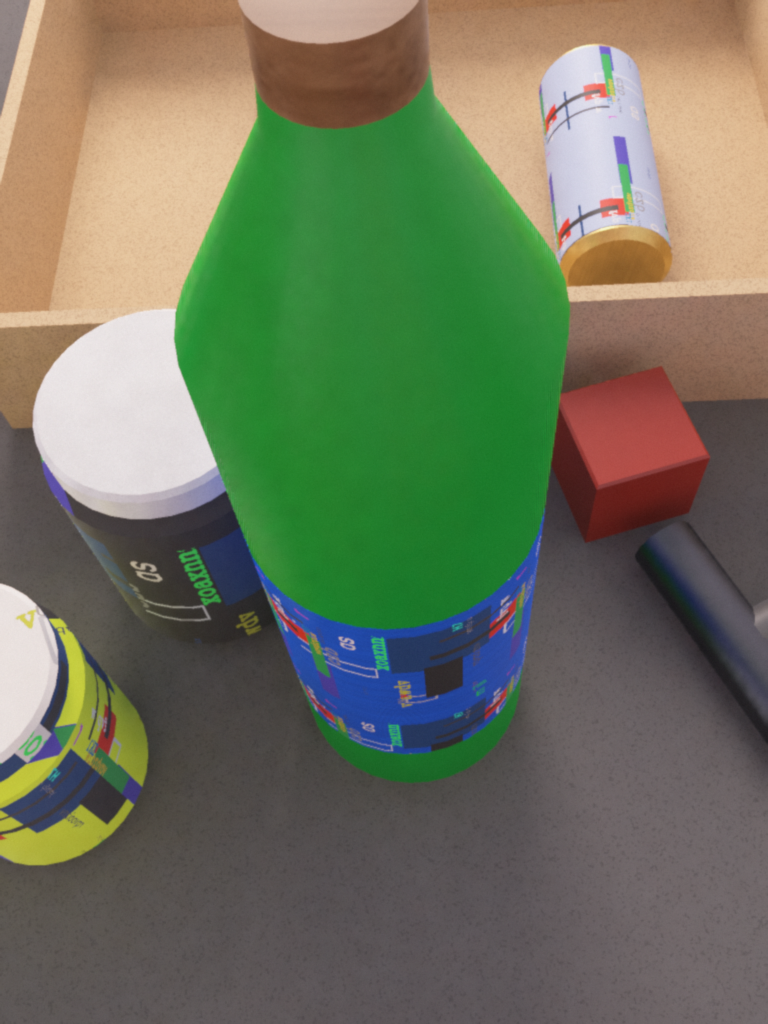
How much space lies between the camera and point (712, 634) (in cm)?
41.3

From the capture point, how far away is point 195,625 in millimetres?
425

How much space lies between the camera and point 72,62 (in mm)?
592

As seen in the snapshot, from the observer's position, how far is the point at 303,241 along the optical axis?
18.7 cm

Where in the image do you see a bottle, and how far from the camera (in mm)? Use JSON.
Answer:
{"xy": [378, 385], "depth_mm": 200}

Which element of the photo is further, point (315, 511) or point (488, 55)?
point (488, 55)

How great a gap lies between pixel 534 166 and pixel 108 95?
25.7 cm

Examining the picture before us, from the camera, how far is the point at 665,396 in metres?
0.44

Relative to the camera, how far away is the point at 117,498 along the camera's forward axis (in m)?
0.34

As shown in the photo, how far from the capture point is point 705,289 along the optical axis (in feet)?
1.41

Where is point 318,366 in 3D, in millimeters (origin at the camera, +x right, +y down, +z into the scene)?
(-12, -28, 199)

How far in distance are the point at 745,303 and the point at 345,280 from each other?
29.3cm

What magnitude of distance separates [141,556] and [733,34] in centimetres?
47.8

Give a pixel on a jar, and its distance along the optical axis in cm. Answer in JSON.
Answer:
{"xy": [147, 482], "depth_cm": 34.6}

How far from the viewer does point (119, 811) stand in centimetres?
40.1

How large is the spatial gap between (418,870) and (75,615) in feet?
0.60

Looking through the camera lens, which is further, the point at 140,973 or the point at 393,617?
the point at 140,973

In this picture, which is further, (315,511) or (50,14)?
(50,14)

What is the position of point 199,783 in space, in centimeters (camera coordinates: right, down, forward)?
(-7.4, 10.9, 41.9)
